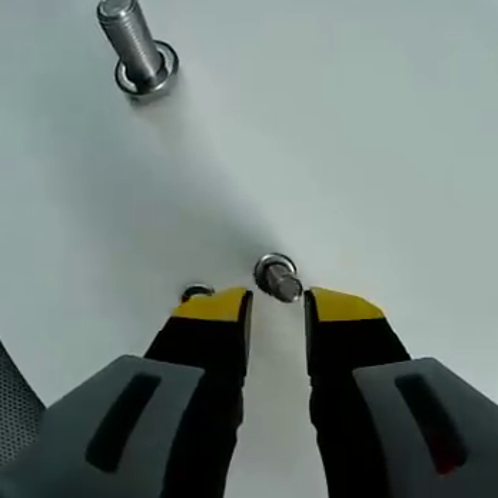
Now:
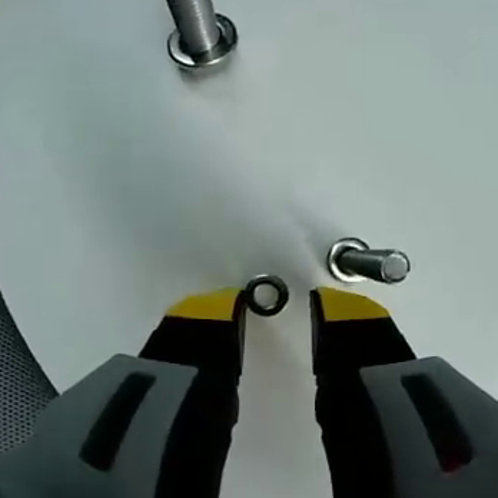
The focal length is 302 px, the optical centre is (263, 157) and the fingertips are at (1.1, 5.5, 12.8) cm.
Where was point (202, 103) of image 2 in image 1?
[148, 126]
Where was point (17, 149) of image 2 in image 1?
out of view
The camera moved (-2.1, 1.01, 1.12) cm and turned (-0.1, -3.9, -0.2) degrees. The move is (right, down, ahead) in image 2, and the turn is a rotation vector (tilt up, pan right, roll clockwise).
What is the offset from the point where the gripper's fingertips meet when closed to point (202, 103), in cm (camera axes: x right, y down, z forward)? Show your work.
Match in image 1: (148, 126)
Lens distortion: too large to triangulate
Depth by eye ≈ 14.9 cm
Right of the camera = (x − centre x) × depth / focal length = (202 − 263) × 14.9 / 302 = -3.0 cm
Down from the camera = (y − centre y) × depth / focal length = (103 − 157) × 14.9 / 302 = -2.7 cm
Offset = (right, down, depth) − fingertips = (-3.0, -2.7, 14.9) − (1.1, 5.5, 12.8) = (-4.1, -8.2, 2.1) cm
If I closed now, would that point be between the fingertips? no
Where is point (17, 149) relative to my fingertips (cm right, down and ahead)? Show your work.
Match in image 1: out of view, so can't triangulate
Depth by eye ≈ 14.6 cm
Right of the camera ≈ -15.7 cm
Down from the camera ≈ -0.5 cm
Offset = (right, down, depth) − fingertips = (-15.7, -0.5, 14.6) − (1.1, 5.5, 12.8) = (-16.8, -6.0, 1.8) cm
If I closed now, would that point be between the fingertips? no
